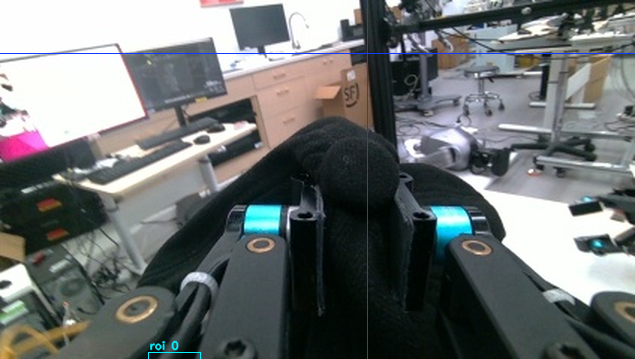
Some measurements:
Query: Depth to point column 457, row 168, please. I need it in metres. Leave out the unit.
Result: 2.02
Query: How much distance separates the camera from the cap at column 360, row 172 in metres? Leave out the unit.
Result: 0.10
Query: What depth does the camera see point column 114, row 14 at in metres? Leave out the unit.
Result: 2.43
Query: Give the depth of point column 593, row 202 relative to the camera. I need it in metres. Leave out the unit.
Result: 0.50
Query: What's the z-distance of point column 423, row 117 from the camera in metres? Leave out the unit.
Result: 3.40
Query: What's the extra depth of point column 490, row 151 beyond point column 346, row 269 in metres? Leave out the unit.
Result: 1.91
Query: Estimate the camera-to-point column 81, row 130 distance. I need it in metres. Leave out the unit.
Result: 1.37
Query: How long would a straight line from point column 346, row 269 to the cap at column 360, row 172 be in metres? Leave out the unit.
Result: 0.03
